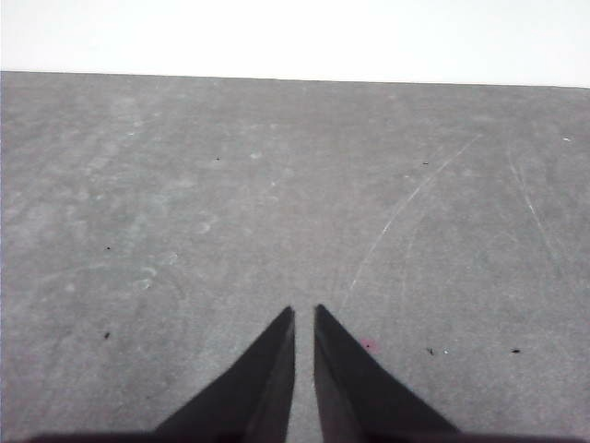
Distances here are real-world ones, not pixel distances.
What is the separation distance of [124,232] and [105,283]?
2.32 inches

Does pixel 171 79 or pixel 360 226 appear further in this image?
pixel 171 79

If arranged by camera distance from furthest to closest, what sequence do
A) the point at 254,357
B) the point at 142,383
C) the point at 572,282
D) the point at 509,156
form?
the point at 509,156 > the point at 572,282 > the point at 142,383 > the point at 254,357

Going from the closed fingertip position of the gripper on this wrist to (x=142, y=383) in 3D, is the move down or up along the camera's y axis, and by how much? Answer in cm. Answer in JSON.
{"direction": "down", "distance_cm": 6.0}

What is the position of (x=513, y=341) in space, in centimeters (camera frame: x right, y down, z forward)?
(13.4, 7.6, 26.4)

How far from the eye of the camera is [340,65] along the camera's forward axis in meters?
0.667

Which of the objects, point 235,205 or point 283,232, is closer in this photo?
point 283,232

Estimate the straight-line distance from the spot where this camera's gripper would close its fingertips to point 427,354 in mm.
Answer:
159

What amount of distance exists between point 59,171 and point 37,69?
36.7cm

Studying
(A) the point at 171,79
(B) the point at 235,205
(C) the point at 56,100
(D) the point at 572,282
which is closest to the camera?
(D) the point at 572,282

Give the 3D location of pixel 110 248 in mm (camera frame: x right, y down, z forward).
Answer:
(-147, 22, 320)

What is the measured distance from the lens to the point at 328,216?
36.8cm

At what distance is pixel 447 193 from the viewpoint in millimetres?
406

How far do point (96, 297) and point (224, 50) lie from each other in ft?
1.607

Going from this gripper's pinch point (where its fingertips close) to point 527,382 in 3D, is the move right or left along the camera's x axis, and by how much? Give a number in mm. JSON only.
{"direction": "right", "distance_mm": 129}

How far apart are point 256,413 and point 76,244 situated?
30.2 centimetres

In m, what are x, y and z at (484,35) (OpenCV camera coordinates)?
(0.279, -0.283, 0.641)

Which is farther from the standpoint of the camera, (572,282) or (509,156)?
(509,156)

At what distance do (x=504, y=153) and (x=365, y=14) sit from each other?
0.304m

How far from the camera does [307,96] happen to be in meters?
0.618

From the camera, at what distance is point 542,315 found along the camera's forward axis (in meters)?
0.283

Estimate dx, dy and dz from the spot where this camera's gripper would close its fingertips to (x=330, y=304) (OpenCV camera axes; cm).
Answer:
(1.8, 2.8, 16.0)

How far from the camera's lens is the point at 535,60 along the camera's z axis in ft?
2.177

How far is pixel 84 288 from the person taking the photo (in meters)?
0.285

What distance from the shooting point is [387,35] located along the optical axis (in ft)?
2.102

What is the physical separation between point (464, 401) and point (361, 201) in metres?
0.201

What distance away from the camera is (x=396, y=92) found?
0.647 meters
